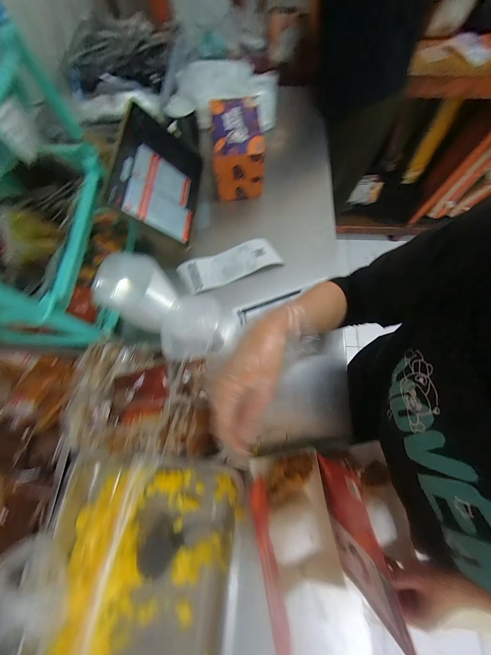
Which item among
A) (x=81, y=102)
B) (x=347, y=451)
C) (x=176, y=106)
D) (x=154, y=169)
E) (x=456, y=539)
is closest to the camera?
(x=456, y=539)

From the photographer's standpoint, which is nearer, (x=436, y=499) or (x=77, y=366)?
(x=436, y=499)

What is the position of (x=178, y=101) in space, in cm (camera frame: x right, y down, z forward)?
(-16.3, -54.5, 54.3)

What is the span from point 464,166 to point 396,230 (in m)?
0.42

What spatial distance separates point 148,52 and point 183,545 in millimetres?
1177

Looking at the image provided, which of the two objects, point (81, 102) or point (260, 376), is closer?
point (260, 376)

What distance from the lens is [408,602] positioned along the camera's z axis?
0.30m

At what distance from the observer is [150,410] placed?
0.36 meters

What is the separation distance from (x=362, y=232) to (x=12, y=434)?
1.80 meters

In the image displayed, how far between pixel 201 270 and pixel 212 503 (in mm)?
452

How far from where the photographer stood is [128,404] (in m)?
0.36

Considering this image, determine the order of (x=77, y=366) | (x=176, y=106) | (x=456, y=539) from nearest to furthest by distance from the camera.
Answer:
(x=456, y=539), (x=77, y=366), (x=176, y=106)

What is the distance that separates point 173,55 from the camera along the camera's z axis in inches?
24.67

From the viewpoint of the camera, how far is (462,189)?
4.156ft

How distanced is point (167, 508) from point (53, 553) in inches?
6.19

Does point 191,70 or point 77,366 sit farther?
point 191,70

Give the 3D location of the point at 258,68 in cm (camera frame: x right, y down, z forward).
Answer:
(4.5, -88.6, 77.0)

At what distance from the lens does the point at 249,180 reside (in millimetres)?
539

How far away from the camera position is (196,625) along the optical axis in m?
0.38

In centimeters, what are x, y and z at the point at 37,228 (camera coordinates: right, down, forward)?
(-28.2, -13.5, 30.5)

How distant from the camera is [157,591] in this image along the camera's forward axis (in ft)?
1.17

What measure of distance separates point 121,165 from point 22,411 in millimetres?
481

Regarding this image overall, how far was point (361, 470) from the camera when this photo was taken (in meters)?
0.37
